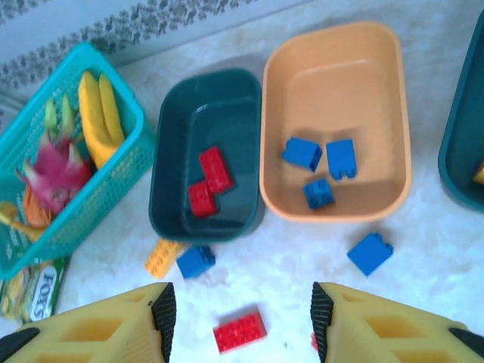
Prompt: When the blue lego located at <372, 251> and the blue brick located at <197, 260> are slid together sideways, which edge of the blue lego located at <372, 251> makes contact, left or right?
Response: Left.

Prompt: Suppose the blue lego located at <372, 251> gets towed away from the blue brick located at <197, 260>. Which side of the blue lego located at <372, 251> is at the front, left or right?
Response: Right.

